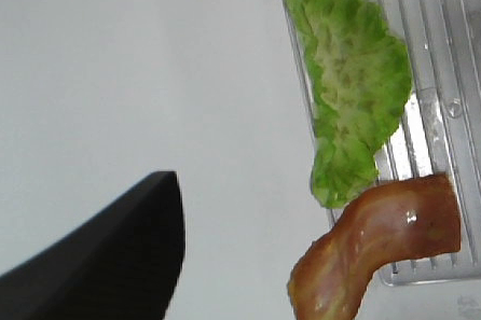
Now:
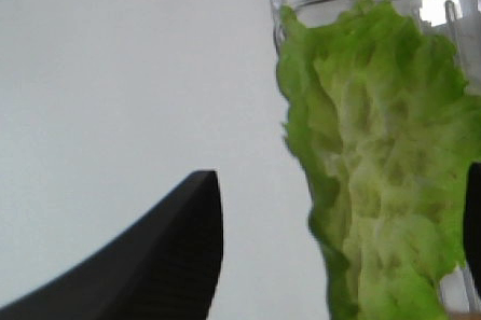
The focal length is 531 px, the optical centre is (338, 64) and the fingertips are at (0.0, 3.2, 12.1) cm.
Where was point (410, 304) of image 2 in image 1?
[355, 159]
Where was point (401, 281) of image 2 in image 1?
[350, 143]
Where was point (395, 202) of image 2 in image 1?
[346, 97]
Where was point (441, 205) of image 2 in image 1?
[373, 101]
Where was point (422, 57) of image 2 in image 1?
[361, 14]
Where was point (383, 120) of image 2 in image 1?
[338, 48]
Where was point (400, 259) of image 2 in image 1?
[349, 130]
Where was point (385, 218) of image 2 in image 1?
[340, 105]
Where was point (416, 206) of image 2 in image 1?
[358, 101]
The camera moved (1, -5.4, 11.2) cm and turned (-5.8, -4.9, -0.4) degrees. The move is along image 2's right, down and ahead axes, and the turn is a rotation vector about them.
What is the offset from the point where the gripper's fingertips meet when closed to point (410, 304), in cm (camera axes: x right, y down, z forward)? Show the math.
In image 1: (355, 159)
Lens distortion: small
Corrected for the turn = (355, 159) rotated by (5.8, 4.9, 0.4) degrees = (400, 105)
Disparity in y = 105 - 304 = -199 px
Pixels from centre = 105 - 64 = 41 px
Depth = (focal length * move down - pixels from centre * move ahead) / disparity = (531 * (-5.4) - 41 * 11.2) / (-199) = (-2867.4 - 459.2) / (-199) = -3326.6 / (-199) = 16.7 cm
Right of the camera = (x - centre x) * depth / focal length = (410 - 338) * 16.7 / 531 = 2.3 cm
Down from the camera = (y - centre y) * depth / focal length = (304 - 64) * 16.7 / 531 = 7.5 cm
Offset = (right, down, depth) - fingertips = (2.3, 7.5, 16.7) - (0.0, 3.2, 12.1) = (2.3, 4.3, 4.6) cm
If I closed now, would that point be between the fingertips? no
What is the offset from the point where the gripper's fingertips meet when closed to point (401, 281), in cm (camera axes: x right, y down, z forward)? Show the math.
In image 1: (350, 143)
Lens distortion: small
Corrected for the turn = (350, 143) rotated by (5.8, 4.9, 0.4) degrees = (395, 89)
Disparity in y = 89 - 281 = -192 px
Pixels from centre = 89 - 64 = 25 px
Depth = (focal length * move down - pixels from centre * move ahead) / disparity = (531 * (-5.4) - 25 * 11.2) / (-192) = (-2867.4 - 280) / (-192) = -3147.4 / (-192) = 16.4 cm
Right of the camera = (x - centre x) * depth / focal length = (401 - 338) * 16.4 / 531 = 1.9 cm
Down from the camera = (y - centre y) * depth / focal length = (281 - 64) * 16.4 / 531 = 6.7 cm
Offset = (right, down, depth) - fingertips = (1.9, 6.7, 16.4) - (0.0, 3.2, 12.1) = (1.9, 3.5, 4.3) cm
If I closed now, would that point be between the fingertips? no
